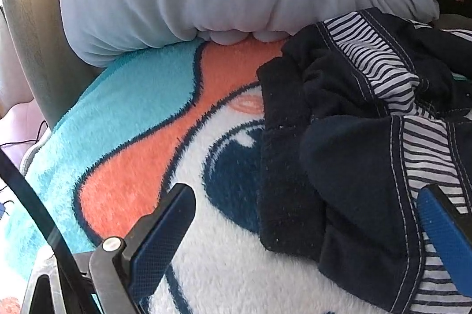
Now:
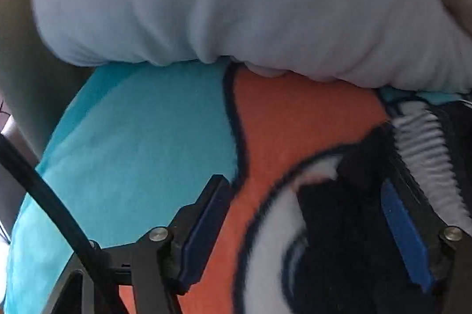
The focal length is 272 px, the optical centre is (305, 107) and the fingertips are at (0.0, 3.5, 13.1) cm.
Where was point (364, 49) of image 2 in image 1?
out of view
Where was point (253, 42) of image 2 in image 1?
[196, 7]
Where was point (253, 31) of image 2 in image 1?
out of view
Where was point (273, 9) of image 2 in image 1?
out of view
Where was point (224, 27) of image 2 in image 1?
[177, 0]
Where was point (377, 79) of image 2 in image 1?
[302, 19]
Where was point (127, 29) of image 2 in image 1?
[122, 16]
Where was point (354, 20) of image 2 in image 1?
out of view
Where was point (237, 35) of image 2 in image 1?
[186, 5]
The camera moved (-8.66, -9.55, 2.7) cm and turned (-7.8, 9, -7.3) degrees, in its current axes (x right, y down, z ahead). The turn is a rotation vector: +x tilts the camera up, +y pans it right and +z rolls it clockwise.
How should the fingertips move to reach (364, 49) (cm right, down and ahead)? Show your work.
Match in image 1: out of view, so can't triangulate
Depth by eye ≈ 17.4 cm
Right of the camera ≈ 3.9 cm
Down from the camera ≈ -3.9 cm
Offset = (right, down, depth) − fingertips = (3.9, -3.9, 17.4) − (0.0, 3.5, 13.1) = (3.9, -7.4, 4.3) cm
Between the fingers? no
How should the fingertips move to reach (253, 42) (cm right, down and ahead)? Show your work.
Match in image 1: (196, 7)
Lens distortion: too large to triangulate
Depth by eye ≈ 16.6 cm
Right of the camera ≈ -3.3 cm
Down from the camera ≈ -4.1 cm
Offset = (right, down, depth) − fingertips = (-3.3, -4.1, 16.6) − (0.0, 3.5, 13.1) = (-3.3, -7.6, 3.5) cm
Between the fingers? no
